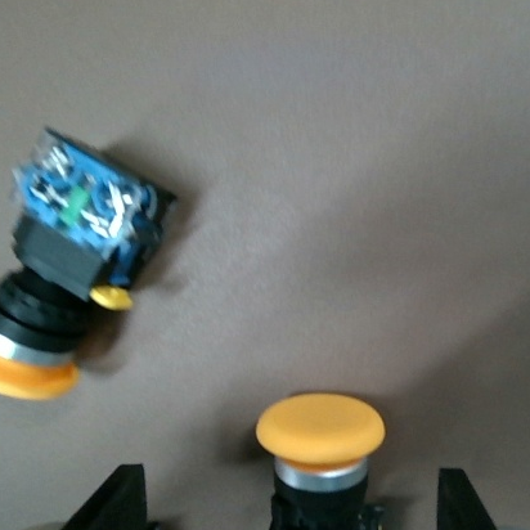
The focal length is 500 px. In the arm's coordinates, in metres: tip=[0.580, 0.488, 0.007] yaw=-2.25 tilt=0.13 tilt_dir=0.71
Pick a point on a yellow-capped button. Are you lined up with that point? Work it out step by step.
Yellow-capped button: at (319, 481)
Going straight down, the gripper lands at: (296, 477)
Error right in the image: about 0.011 m
Error up in the image: about 0.009 m
Image right, in the arm's axes = (cos(yaw), sin(yaw)) = (cos(-2.25), sin(-2.25)) = (-0.628, -0.778)
Image up, in the arm's axes = (-sin(yaw), cos(yaw)) = (0.778, -0.628)
Move = error right * image right + error up * image up = 0.011 * (-0.628, -0.778) + 0.009 * (0.778, -0.628) = (0.000, -0.014) m
Target = tip + move = (0.580, 0.488) + (0.000, -0.014) = (0.580, 0.474) m
Length of the move = sqrt(0.000^2 + (-0.014)^2) = 0.014 m
Lined up (within 0.02 m)? 0.014 < 0.02, so yes
